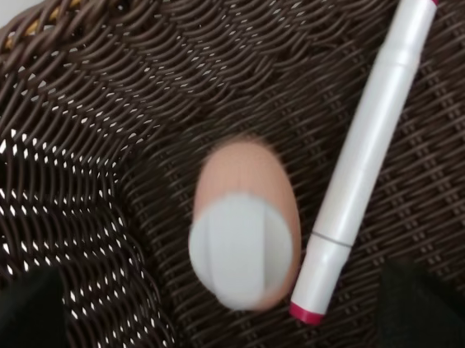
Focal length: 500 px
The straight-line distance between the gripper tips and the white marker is 11.9cm.
